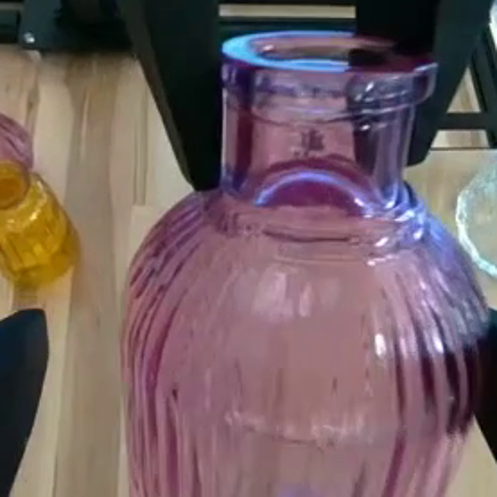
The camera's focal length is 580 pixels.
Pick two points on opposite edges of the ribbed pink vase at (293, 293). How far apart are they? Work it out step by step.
Actual span ≈ 5.3 cm
Endpoints: (128, 293), (479, 293)
Span in the image = 479 − 128 = 351 px
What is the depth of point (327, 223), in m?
0.077
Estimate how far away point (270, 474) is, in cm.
7.8
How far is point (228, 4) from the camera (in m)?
0.576
